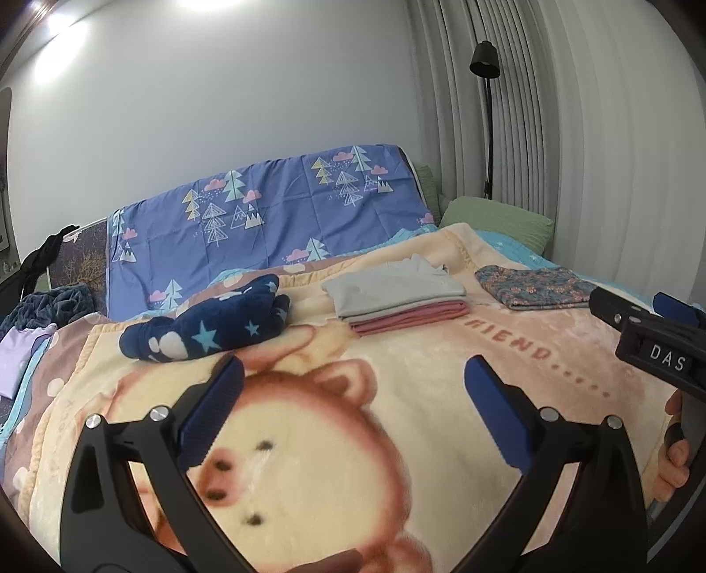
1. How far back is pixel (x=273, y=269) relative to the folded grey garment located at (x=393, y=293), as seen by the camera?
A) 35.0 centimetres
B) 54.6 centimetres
A
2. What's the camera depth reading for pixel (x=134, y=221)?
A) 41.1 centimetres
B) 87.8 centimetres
B
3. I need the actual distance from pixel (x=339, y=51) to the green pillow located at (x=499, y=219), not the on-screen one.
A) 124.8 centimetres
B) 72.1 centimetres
A
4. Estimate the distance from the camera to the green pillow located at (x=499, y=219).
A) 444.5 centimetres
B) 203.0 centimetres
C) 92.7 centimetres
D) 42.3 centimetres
C
